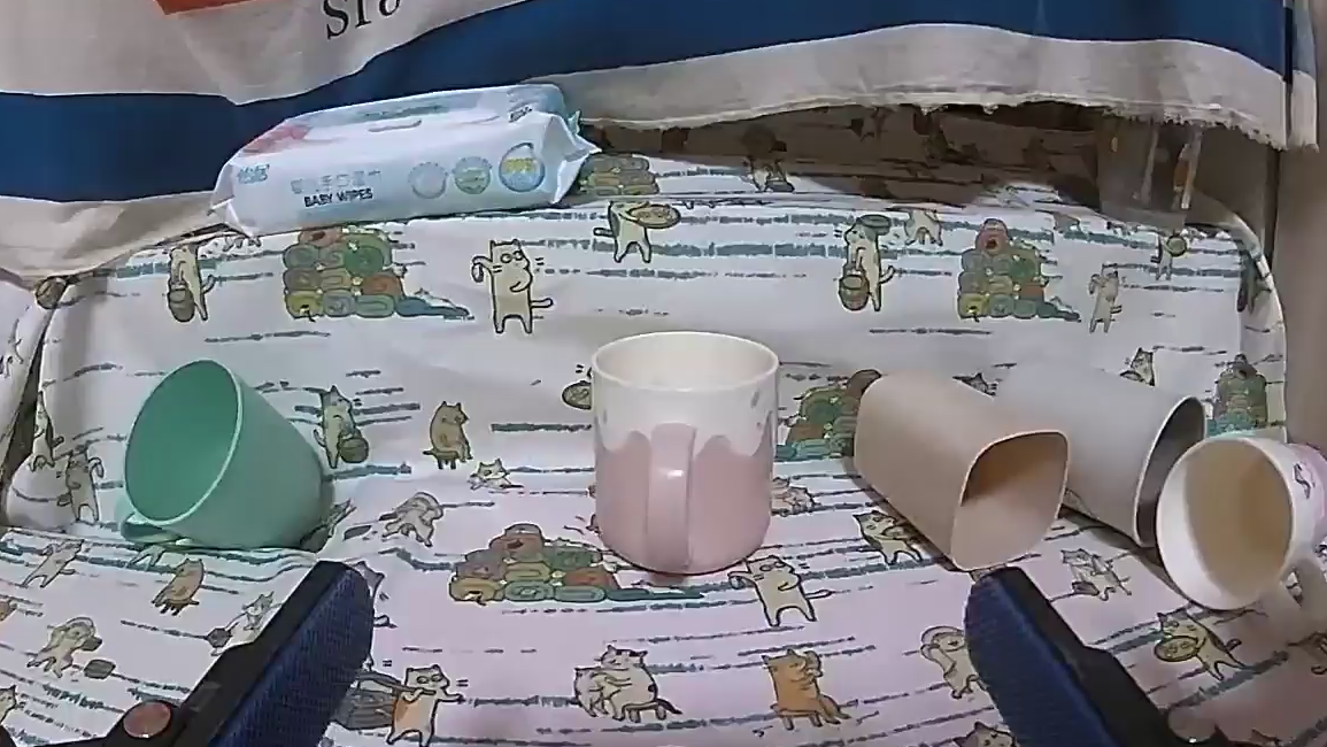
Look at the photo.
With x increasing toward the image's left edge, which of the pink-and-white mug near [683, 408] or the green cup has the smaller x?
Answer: the pink-and-white mug
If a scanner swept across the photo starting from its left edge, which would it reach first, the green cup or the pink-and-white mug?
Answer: the green cup
